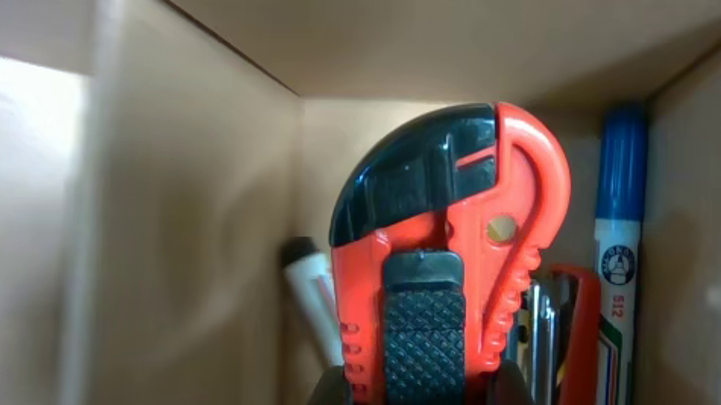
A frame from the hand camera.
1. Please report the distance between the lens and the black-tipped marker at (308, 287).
18.8 centimeters
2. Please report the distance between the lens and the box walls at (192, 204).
14.5 centimeters
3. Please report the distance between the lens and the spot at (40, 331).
23.6 centimeters
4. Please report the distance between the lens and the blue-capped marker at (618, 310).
16.3 centimeters
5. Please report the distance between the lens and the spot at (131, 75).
12.2 centimeters
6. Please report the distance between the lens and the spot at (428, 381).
7.3 centimeters
